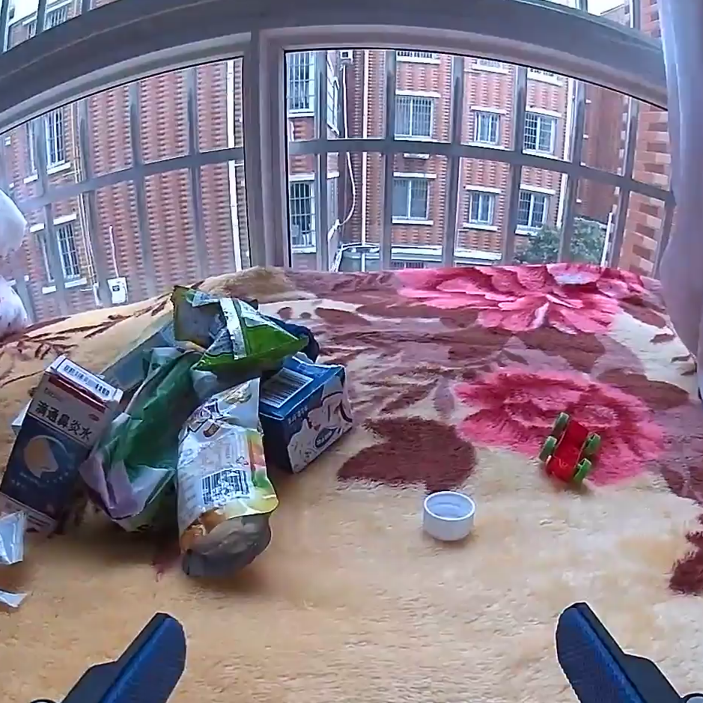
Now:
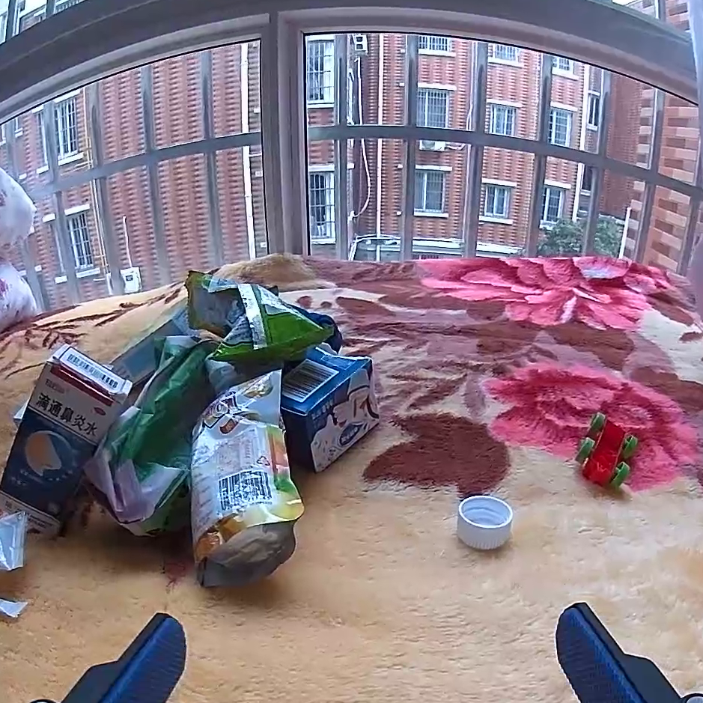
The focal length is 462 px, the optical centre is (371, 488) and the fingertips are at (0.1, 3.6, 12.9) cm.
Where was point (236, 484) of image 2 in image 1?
[217, 482]
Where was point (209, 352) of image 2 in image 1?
[193, 362]
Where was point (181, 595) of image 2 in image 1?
[168, 583]
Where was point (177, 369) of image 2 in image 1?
[164, 379]
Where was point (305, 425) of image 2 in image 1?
[281, 429]
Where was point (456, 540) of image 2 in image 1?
[422, 532]
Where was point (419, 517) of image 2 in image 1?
[388, 513]
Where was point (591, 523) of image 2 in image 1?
[553, 516]
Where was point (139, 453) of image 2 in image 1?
[130, 456]
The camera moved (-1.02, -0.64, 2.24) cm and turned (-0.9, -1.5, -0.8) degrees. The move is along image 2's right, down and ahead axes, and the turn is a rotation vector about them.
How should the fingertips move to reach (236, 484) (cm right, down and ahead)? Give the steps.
Match in image 1: (217, 482)
Lens distortion: too large to triangulate
Depth ~ 21.4 cm
Right of the camera ~ -6.5 cm
Down from the camera ~ -0.2 cm
From the fingertips = (right, down, depth) - fingertips = (-6.5, -0.2, 21.4) - (0.1, 3.6, 12.9) = (-6.6, -3.8, 8.5) cm
Between the fingers? no
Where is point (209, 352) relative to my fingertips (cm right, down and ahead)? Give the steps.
Match in image 1: (193, 362)
Lens distortion: too large to triangulate
Depth ~ 29.8 cm
Right of the camera ~ -11.3 cm
Down from the camera ~ -9.5 cm
From the fingertips = (right, down, depth) - fingertips = (-11.3, -9.5, 29.8) - (0.1, 3.6, 12.9) = (-11.4, -13.1, 16.9) cm
Between the fingers? no
